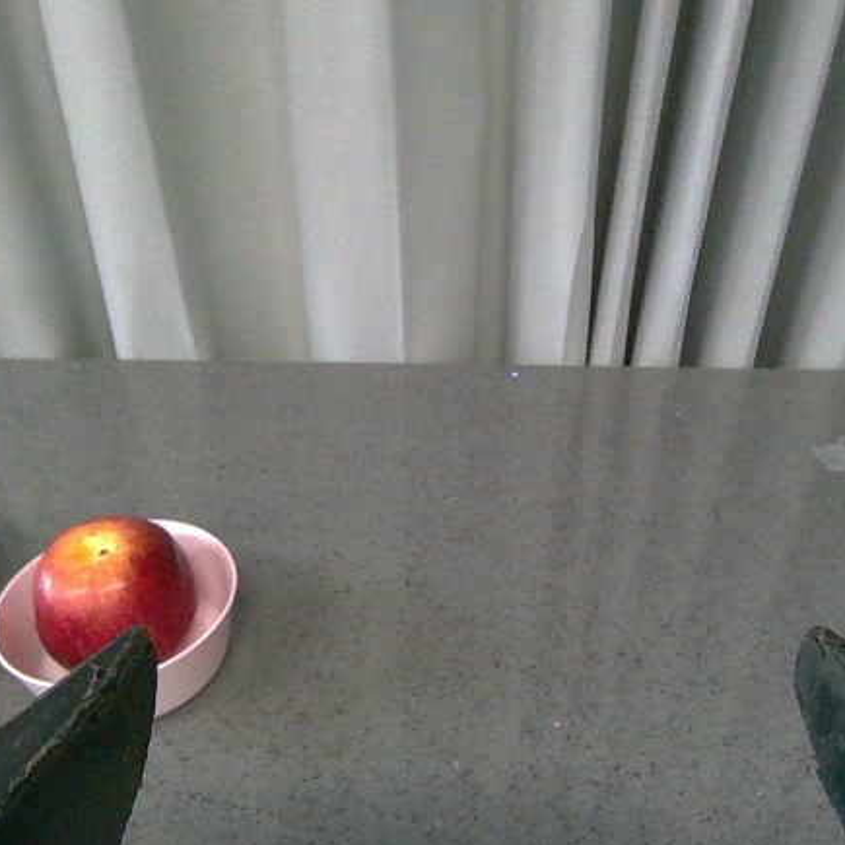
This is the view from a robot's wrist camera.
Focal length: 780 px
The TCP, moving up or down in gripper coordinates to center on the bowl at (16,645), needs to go 7.2 inches down.
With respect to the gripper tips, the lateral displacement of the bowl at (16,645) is 7.7 inches left.
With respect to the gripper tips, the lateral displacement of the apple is 5.8 inches left.
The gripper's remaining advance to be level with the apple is 8.1 inches.
